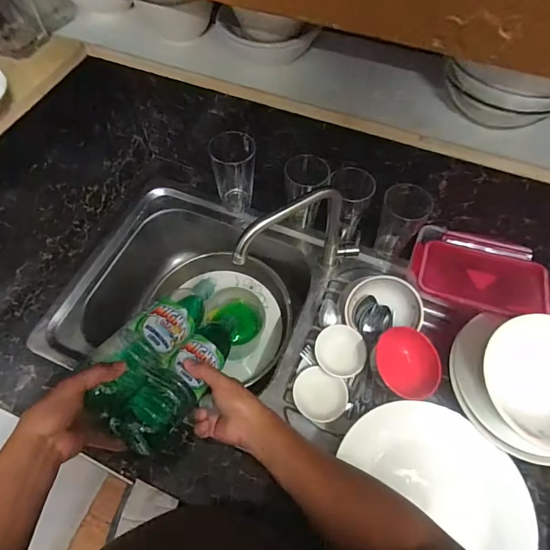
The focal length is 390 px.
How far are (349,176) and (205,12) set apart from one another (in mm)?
337

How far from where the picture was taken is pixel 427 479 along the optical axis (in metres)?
0.501

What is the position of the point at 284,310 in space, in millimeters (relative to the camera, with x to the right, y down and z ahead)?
(19, 73, 808)

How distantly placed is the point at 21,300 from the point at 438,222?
0.760m

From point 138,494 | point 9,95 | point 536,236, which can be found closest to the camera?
point 9,95

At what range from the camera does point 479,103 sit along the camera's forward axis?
0.409 meters

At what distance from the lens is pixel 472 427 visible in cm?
54.1

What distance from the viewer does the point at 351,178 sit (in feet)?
2.259

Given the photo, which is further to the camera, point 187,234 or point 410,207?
point 187,234

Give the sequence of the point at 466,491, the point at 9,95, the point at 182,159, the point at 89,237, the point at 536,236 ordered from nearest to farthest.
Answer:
the point at 9,95
the point at 466,491
the point at 536,236
the point at 89,237
the point at 182,159

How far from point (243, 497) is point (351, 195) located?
521mm

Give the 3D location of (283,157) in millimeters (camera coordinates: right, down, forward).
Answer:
(16, -221, 730)

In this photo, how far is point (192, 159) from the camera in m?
0.853

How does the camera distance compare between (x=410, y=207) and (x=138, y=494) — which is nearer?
(x=410, y=207)

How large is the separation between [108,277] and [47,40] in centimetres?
40.2

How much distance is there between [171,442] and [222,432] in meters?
0.110

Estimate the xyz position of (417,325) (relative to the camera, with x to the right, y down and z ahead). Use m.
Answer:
(0.233, 0.082, 0.631)

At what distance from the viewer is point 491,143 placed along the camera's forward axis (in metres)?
0.431

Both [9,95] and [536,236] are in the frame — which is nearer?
[9,95]

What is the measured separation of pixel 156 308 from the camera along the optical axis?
56.6 centimetres

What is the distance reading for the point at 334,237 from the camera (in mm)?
671

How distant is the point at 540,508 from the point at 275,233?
2.030 feet

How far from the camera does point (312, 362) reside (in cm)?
63.8
